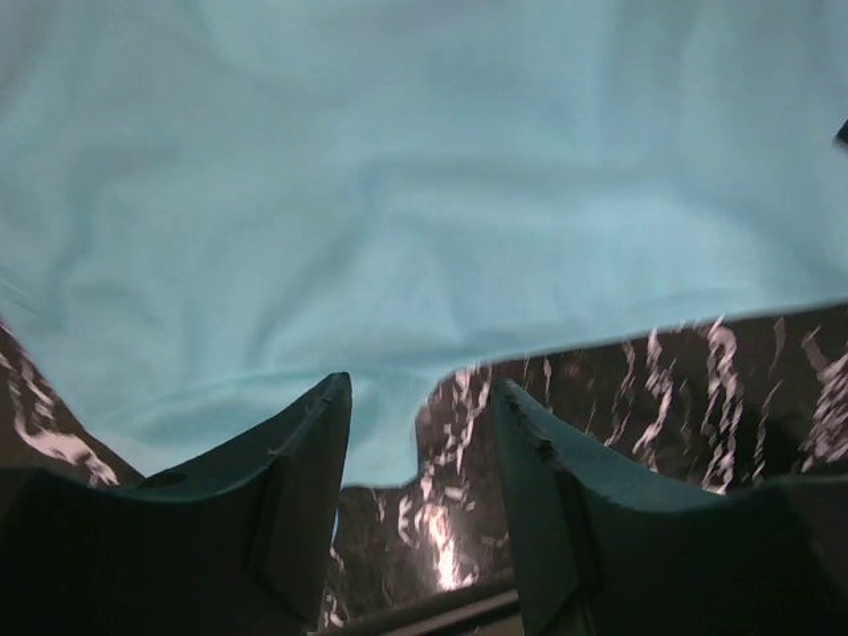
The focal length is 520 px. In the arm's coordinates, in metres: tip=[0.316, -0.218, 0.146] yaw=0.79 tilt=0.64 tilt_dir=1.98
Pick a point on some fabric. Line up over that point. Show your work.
Fabric: pixel (263, 195)
Where the gripper would land: (354, 290)
Error right in the image ≈ -0.044 m
Error up in the image ≈ 0.048 m
Image right, in the arm's axes = (cos(yaw), sin(yaw)) = (cos(0.79), sin(0.79)) = (0.704, 0.710)
Image up, in the arm's axes = (-sin(yaw), cos(yaw)) = (-0.710, 0.704)
Move = error right * image right + error up * image up = -0.044 * (0.704, 0.710) + 0.048 * (-0.710, 0.704) = (-0.065, 0.003) m
New position = tip + move = (0.316, -0.218) + (-0.065, 0.003) = (0.251, -0.215) m
Distance to move = sqrt((-0.065)^2 + 0.003^2) = 0.065 m
Lined up to begin with (within 0.02 m)? 0.065 >= 0.02, so no
